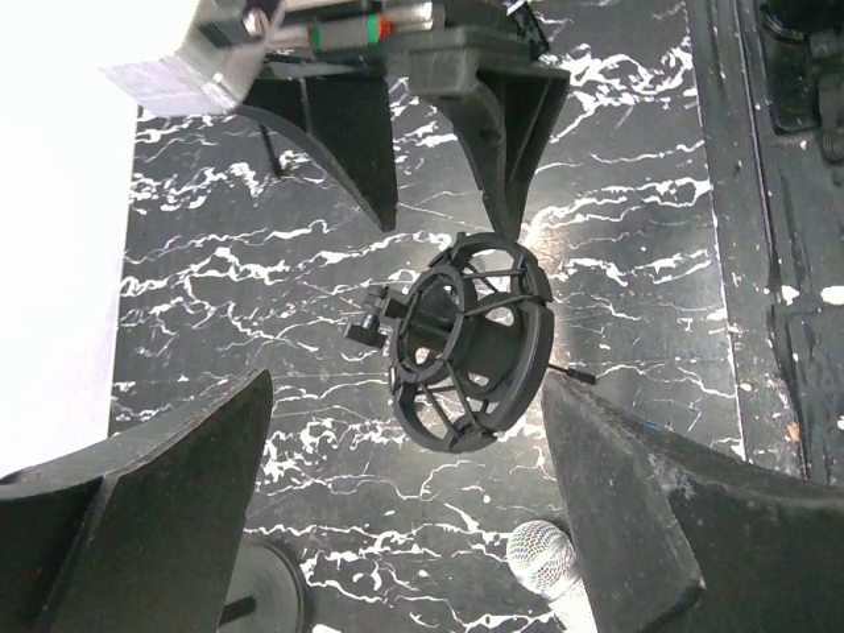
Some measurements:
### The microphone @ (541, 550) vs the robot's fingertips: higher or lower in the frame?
lower

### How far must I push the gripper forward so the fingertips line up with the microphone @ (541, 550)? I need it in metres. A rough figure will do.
about 0.03 m

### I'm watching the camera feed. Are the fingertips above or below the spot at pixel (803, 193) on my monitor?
below

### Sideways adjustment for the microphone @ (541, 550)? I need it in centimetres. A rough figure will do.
10 cm to the right

